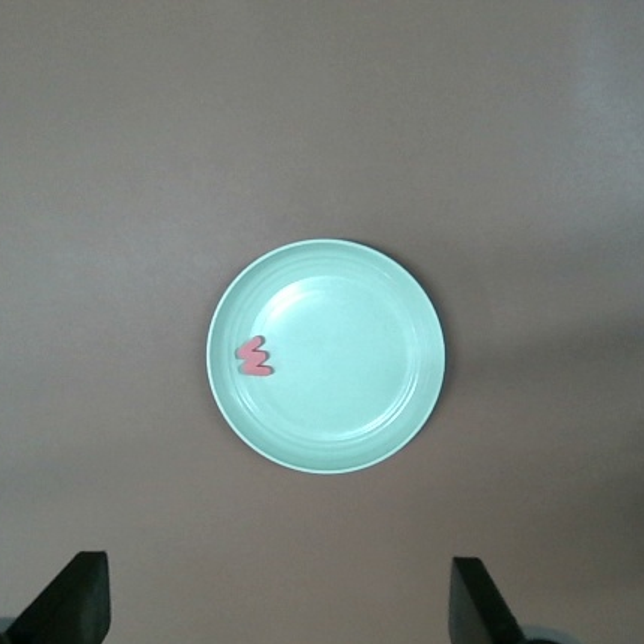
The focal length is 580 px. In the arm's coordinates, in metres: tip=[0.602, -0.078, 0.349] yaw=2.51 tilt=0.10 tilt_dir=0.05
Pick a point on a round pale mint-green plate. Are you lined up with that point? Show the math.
Round pale mint-green plate: at (334, 385)
Where the gripper would land: (337, 376)
Error right in the picture ≈ -0.004 m
Error up in the picture ≈ -0.009 m
Picture right, in the arm's axes = (cos(yaw), sin(yaw)) = (cos(2.51), sin(2.51)) = (-0.807, 0.590)
Picture up, in the arm's axes = (-sin(yaw), cos(yaw)) = (-0.590, -0.807)
Move = error right × picture right + error up × picture up = -0.004 × (-0.807, 0.590) + (-0.009) × (-0.590, -0.807) = (0.009, 0.005) m
Target = tip + move = (0.602, -0.078) + (0.009, 0.005) = (0.611, -0.073) m
Distance to move = √(0.009² + 0.005²) = 0.010 m
Lined up (within 0.02 m)? 0.010 < 0.02, so yes
